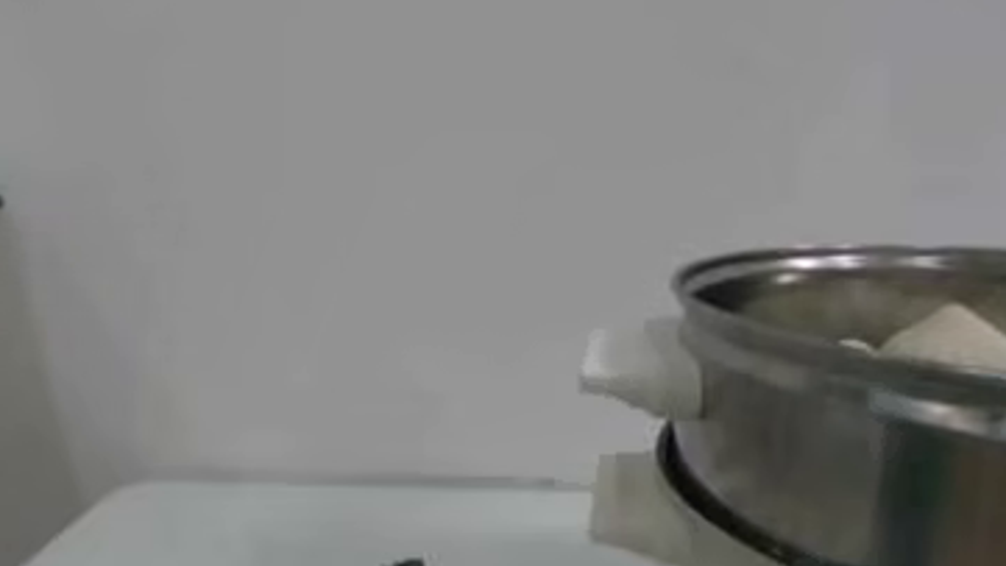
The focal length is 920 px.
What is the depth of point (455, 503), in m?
0.710
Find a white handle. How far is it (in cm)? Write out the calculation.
Location: (639, 366)
Opposite edges: (581, 369), (698, 369)
Size in pixels = 698 - 581 = 117 px
Physical size ≈ 4.5 cm
Distance = focal length * physical size / size in pixels = 920 * 4.5 / 117 = 35.4 cm
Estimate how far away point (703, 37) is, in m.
0.659
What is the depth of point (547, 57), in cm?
66.6
